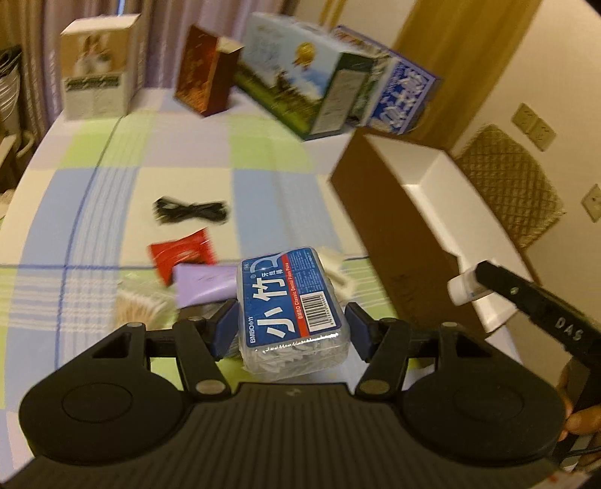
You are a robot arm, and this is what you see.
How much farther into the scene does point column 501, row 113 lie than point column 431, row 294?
around 43 centimeters

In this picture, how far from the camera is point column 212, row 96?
around 45 centimeters

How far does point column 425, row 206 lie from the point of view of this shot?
around 54 centimeters

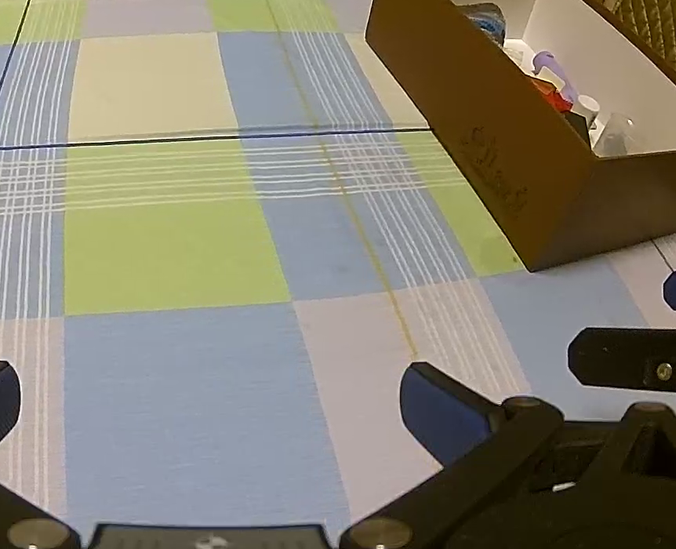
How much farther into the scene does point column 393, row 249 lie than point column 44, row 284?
around 9 centimeters

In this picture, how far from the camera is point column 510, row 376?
around 38 centimeters

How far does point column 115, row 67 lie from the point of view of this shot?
around 50 centimeters

